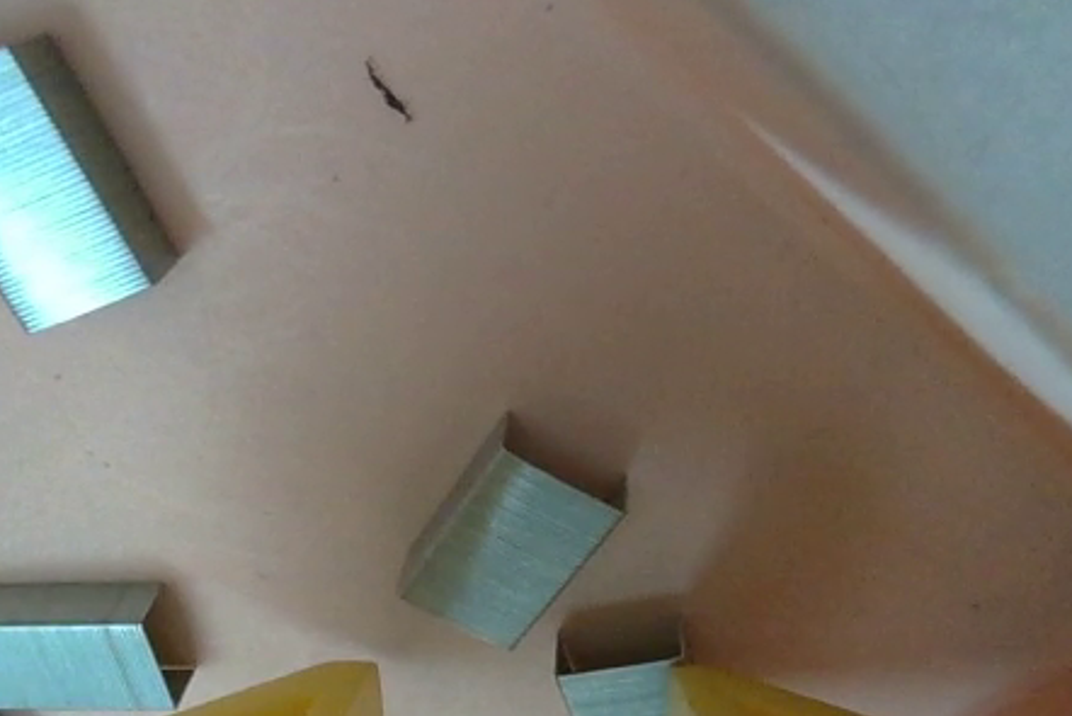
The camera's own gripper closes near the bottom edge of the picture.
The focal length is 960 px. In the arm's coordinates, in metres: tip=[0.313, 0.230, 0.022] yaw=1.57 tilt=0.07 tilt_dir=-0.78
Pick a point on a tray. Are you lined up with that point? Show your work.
Tray: pixel (542, 76)
Going straight down, the gripper lands at: (528, 667)
Offset right in the picture ≈ 0.001 m
Offset up in the picture ≈ 0.060 m
Picture right, in the arm's axes = (cos(yaw), sin(yaw)) = (cos(1.57), sin(1.57)) = (0.001, 1.000)
Picture up, in the arm's axes = (-sin(yaw), cos(yaw)) = (-1.000, 0.001)
Move = offset right · picture right + offset up · picture up = 0.001 · (0.001, 1.000) + 0.060 · (-1.000, 0.001) = (-0.060, 0.001) m
Goal = tip + move = (0.313, 0.230) + (-0.060, 0.001) = (0.253, 0.231) m
Length of the move = √((-0.060)² + 0.001²) = 0.060 m
Lined up (within 0.02 m)? 0.060 ≥ 0.02, so no
